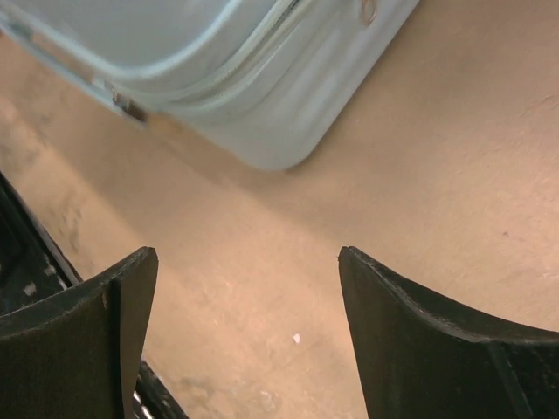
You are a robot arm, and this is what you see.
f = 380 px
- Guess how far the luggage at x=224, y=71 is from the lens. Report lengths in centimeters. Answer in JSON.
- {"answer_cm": 15.2}
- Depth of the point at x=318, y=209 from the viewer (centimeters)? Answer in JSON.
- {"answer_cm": 26.5}
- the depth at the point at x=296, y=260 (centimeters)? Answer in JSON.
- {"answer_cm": 26.2}
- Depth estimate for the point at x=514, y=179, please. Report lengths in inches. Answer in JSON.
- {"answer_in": 9.0}
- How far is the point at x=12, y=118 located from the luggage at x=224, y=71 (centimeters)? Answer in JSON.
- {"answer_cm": 39.2}
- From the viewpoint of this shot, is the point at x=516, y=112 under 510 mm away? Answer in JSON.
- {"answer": true}
